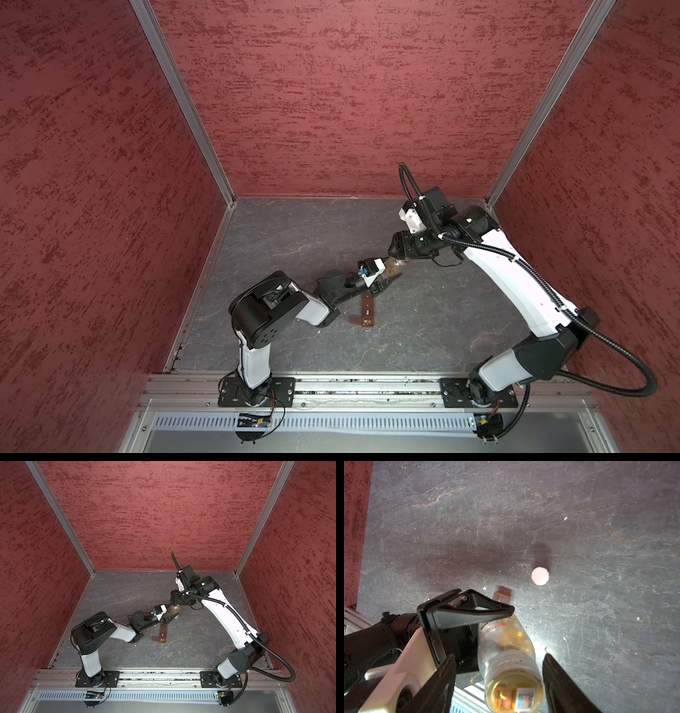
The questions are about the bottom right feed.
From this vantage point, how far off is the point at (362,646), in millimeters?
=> The distance between the lens and the point at (362,646) is 144 mm.
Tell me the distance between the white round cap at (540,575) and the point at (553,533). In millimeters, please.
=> The estimated distance from the point at (553,533) to the white round cap at (540,575) is 118 mm.
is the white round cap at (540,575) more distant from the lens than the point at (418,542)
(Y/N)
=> N
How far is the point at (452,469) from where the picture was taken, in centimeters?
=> The distance from the camera to the point at (452,469) is 36.9 cm.
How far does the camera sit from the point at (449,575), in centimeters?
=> From the viewpoint of this photo, the point at (449,575) is 39.1 cm away.
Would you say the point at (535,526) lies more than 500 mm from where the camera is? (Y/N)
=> N
